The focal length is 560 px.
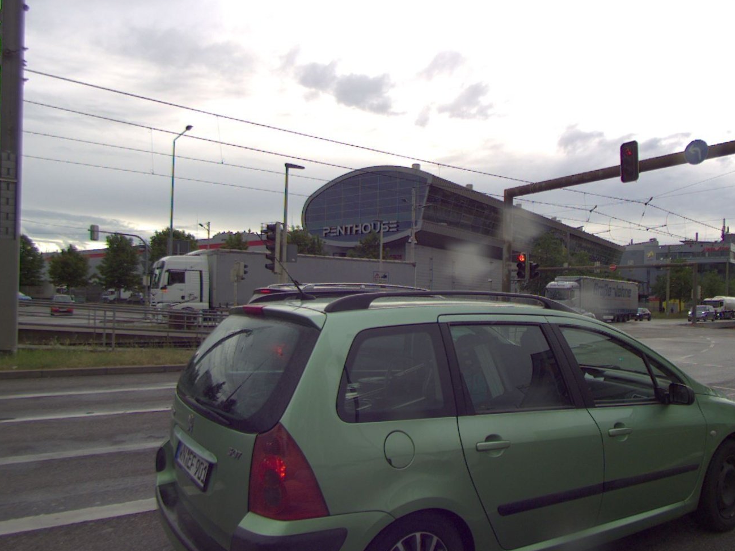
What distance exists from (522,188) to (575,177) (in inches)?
85.6

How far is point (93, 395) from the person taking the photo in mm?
7660

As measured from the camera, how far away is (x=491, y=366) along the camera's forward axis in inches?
120

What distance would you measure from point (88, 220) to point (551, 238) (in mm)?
51388

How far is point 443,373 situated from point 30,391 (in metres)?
7.10

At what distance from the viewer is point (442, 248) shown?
79675 millimetres

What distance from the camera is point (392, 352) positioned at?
243 centimetres

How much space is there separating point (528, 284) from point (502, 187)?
1945 inches

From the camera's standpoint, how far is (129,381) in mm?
8964

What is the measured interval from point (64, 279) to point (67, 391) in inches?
3040

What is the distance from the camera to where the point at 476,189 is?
75979mm

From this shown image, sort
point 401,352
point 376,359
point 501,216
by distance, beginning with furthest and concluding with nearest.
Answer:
point 501,216
point 401,352
point 376,359

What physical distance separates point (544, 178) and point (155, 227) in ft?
210

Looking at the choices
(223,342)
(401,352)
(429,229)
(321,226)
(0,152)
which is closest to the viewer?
(223,342)

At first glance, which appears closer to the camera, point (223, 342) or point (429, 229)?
point (223, 342)

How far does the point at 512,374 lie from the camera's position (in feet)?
9.44

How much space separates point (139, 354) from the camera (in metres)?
10.9

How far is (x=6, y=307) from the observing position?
413 inches

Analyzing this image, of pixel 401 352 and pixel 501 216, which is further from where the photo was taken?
pixel 501 216

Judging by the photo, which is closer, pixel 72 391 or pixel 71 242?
pixel 72 391

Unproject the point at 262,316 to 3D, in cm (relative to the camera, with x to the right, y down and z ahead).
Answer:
(-42, 16, 224)

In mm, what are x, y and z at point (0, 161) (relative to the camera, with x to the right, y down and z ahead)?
(-6900, -2058, 10574)

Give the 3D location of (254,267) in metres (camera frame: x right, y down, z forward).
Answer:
(-6.22, -0.42, 30.74)
